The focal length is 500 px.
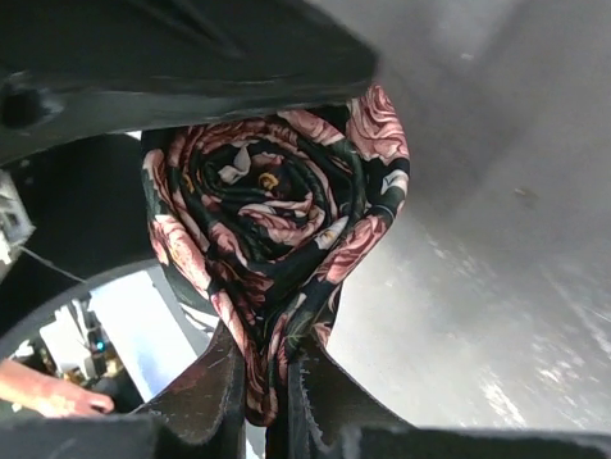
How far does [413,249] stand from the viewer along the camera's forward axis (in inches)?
6.87

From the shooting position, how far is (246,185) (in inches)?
5.28

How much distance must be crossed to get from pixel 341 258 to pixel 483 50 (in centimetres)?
6.3

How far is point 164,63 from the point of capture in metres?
0.098

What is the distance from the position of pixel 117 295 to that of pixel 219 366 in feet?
1.918

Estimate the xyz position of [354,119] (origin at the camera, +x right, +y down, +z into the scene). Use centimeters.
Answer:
(1.2, -2.7, 12.7)

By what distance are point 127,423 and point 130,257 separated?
155 mm

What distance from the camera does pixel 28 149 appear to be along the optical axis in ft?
0.292

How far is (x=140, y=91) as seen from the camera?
9.2cm

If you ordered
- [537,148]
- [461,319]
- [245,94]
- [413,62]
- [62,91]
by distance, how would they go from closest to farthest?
[62,91] < [245,94] < [537,148] < [413,62] < [461,319]

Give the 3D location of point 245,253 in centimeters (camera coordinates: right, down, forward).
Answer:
(-1.5, 0.6, 12.2)

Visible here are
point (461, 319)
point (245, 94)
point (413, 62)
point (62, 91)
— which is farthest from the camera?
point (461, 319)

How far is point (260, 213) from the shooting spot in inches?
5.13

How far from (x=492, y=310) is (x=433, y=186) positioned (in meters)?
0.043

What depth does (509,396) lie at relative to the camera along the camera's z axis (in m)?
0.164

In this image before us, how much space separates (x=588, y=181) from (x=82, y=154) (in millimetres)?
167

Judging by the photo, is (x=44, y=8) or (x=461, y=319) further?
(x=461, y=319)

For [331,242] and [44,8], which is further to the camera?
[331,242]

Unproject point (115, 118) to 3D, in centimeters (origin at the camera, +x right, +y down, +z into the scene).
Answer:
(-3.6, -2.1, 9.4)

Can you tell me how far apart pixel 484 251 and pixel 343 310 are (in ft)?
0.290

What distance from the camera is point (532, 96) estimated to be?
12.2cm

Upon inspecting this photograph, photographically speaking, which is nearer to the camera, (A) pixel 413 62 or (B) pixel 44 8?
(B) pixel 44 8

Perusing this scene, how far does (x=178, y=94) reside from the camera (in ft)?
0.317
